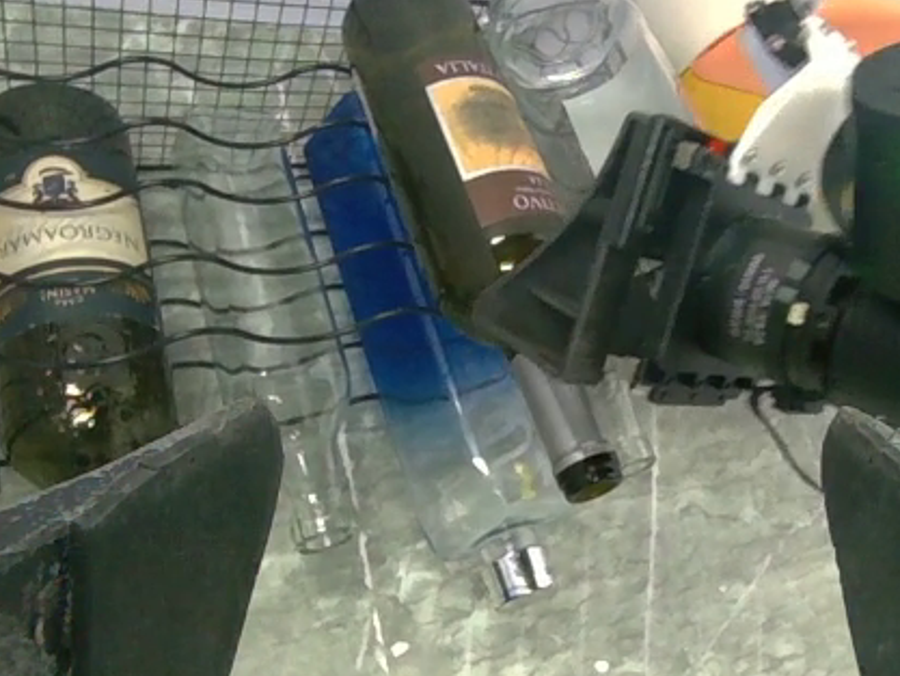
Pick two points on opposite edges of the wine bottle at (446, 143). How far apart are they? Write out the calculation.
Physical size ≈ 7.1 cm
Edge pixels: (386, 169), (519, 112)
Apparent size = √((519 − 386)² + (169 − 112)²) = 145 px
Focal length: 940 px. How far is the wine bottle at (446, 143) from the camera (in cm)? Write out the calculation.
Distance = focal length × physical size ÷ apparent size = 940 × 7.1 ÷ 145 = 46.0 cm
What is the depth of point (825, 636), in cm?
57.9
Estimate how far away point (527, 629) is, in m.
0.504
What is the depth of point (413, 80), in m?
0.460
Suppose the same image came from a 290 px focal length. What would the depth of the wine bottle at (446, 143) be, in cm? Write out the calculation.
Distance = focal length × physical size ÷ apparent size = 290 × 7.1 ÷ 145 = 14.2 cm
